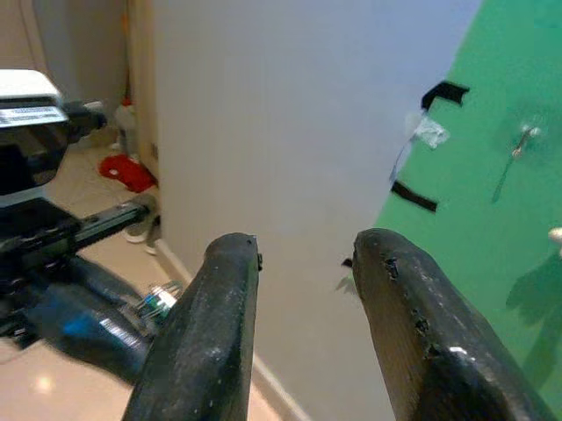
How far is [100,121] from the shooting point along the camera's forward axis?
16.2cm

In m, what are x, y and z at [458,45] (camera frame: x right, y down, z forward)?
(0.164, -0.147, 0.326)

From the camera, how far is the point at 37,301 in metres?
0.145

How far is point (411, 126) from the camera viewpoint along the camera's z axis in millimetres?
383

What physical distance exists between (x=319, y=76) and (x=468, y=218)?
0.824ft

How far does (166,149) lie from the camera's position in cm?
88.2

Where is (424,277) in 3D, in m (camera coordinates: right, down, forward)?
(0.028, 0.014, 0.068)

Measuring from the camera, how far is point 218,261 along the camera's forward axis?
7.6cm

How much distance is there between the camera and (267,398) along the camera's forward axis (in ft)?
2.664

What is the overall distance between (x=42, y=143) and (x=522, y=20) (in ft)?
1.137

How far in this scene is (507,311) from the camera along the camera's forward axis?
34.8 centimetres

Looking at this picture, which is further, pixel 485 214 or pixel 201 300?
pixel 485 214

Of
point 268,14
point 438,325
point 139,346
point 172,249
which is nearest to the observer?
point 438,325

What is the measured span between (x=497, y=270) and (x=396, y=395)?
0.336 meters

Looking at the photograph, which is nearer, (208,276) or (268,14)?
(208,276)

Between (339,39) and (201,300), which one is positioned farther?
(339,39)

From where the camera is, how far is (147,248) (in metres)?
1.132

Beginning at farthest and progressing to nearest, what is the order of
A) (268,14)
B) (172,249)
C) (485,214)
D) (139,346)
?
(172,249)
(268,14)
(485,214)
(139,346)

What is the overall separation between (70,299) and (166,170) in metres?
0.806

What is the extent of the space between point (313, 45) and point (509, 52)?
23.0cm

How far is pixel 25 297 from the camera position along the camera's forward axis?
0.477 ft

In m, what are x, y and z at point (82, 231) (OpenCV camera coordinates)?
(-0.091, 0.012, 0.162)
